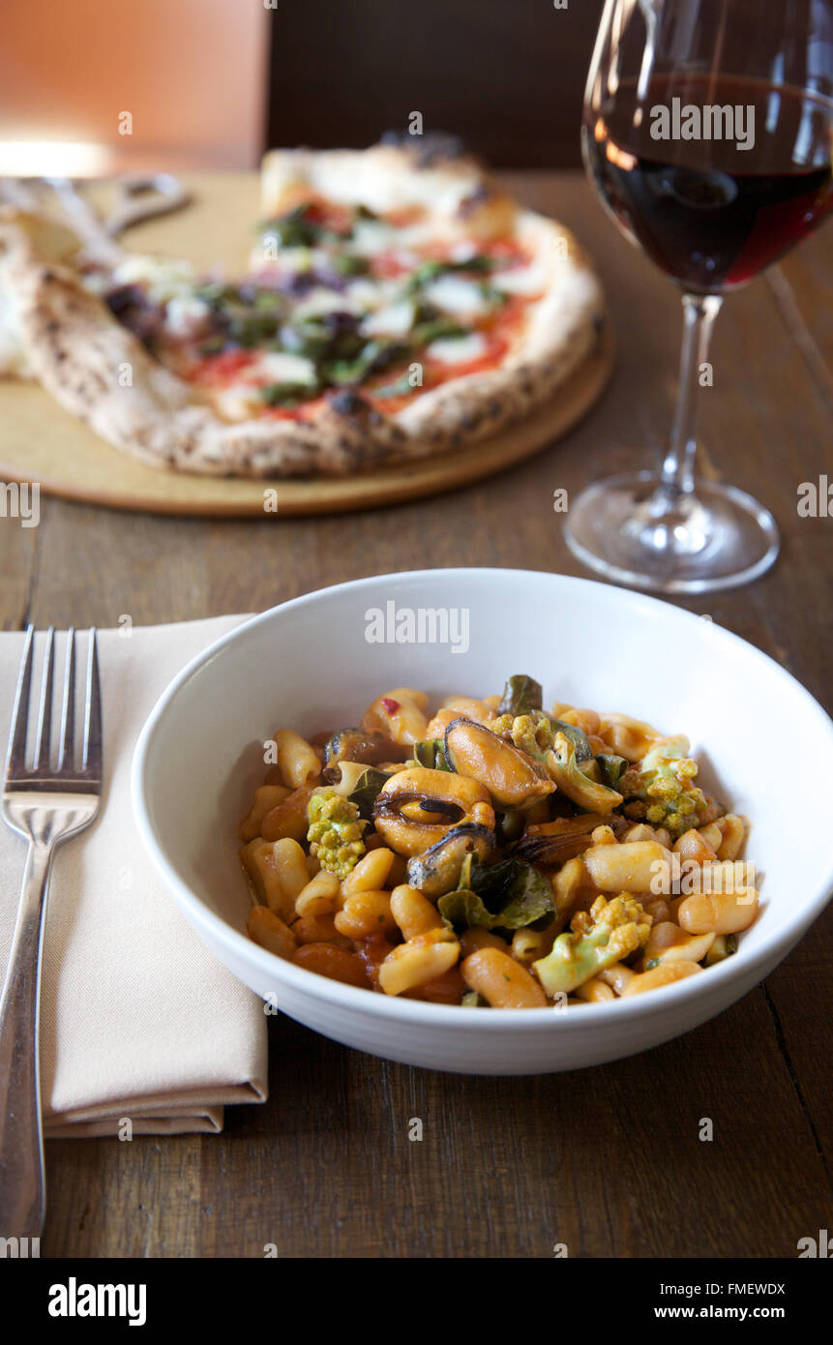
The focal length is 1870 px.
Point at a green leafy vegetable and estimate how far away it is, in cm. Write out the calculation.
Location: (498, 896)
Opposite edges: (437, 903), (550, 889)
Apparent size = sqrt((550 - 437)^2 + (903 - 889)^2) = 114 px
True size ≈ 3.1 cm
Depth = focal length * true size / apparent size = 1870 * 3.1 / 114 = 50.9 cm
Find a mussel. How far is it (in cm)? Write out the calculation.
Location: (495, 764)
Opposite edges: (446, 731), (546, 796)
Apparent size = sqrt((546 - 446)^2 + (796 - 731)^2) = 119 px
True size ≈ 3.3 cm
Depth = focal length * true size / apparent size = 1870 * 3.3 / 119 = 51.9 cm
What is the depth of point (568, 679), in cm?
60.3
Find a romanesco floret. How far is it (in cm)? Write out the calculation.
Location: (594, 943)
Opposite edges: (541, 983), (640, 907)
Apparent size = sqrt((640 - 541)^2 + (983 - 907)^2) = 125 px
True size ≈ 3.3 cm
Depth = focal length * true size / apparent size = 1870 * 3.3 / 125 = 49.4 cm
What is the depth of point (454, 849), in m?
0.497
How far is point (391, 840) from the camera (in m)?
0.518
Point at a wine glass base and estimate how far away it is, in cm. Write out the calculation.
Location: (671, 534)
Opposite edges: (567, 523), (777, 545)
Apparent size = sqrt((777 - 567)^2 + (545 - 523)^2) = 211 px
True size ≈ 8.7 cm
Depth = focal length * true size / apparent size = 1870 * 8.7 / 211 = 77.1 cm
